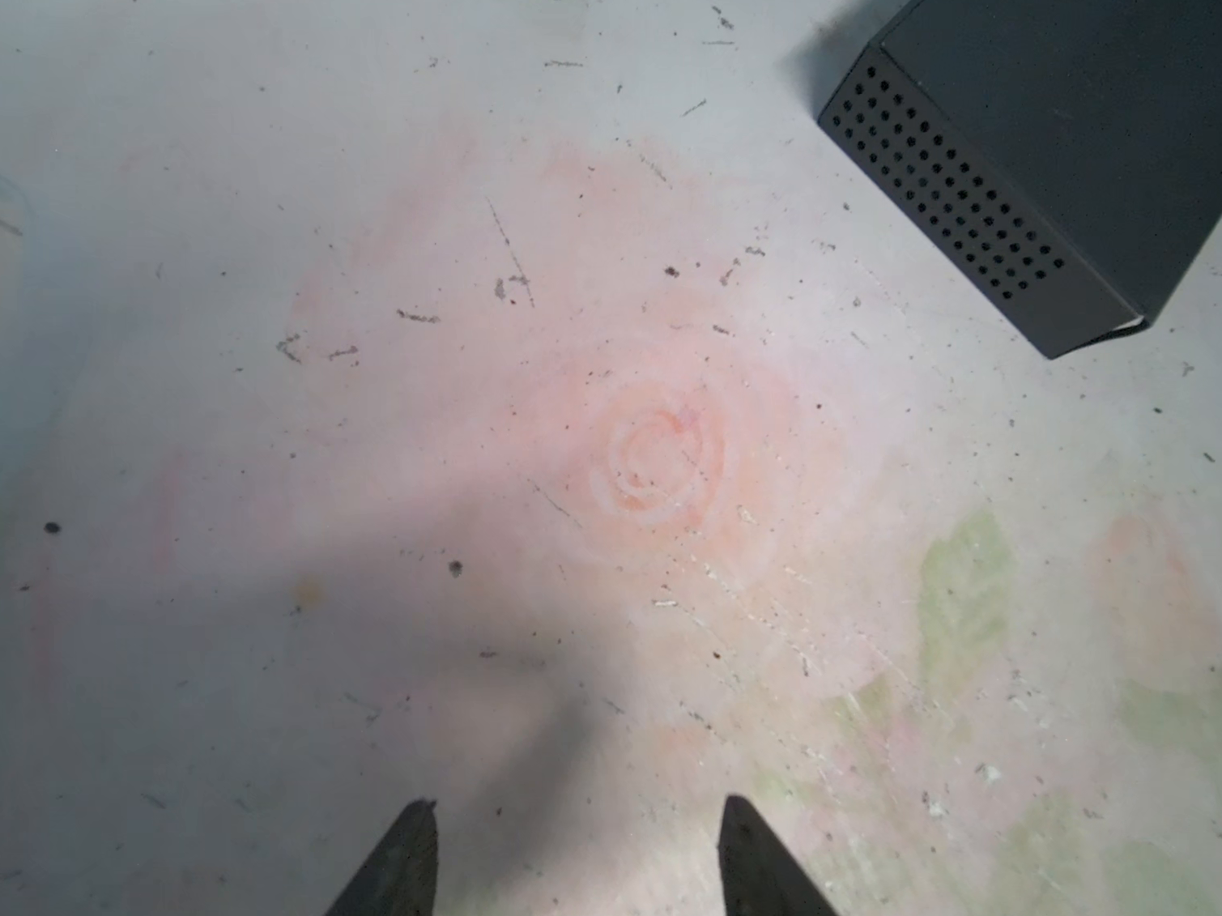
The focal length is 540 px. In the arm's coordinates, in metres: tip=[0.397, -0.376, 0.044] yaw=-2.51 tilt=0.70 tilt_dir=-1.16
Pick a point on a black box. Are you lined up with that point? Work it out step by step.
Black box: pixel (1060, 117)
Going straight down, the gripper lands at: (544, 779)
Offset right in the image ~ 0.137 m
Offset up in the image ~ 0.157 m
Image right, in the arm's axes = (cos(yaw), sin(yaw)) = (cos(-2.51), sin(-2.51)) = (-0.807, -0.590)
Image up, in the arm's axes = (-sin(yaw), cos(yaw)) = (0.590, -0.807)
Move = offset right * image right + offset up * image up = 0.137 * (-0.807, -0.590) + 0.157 * (0.590, -0.807) = (-0.018, -0.208) m
Target = tip + move = (0.397, -0.376) + (-0.018, -0.208) = (0.379, -0.584) m
Distance to move = sqrt((-0.018)**2 + (-0.208)**2) = 0.209 m
Lined up (within 0.02 m)? 0.209 >= 0.02, so no
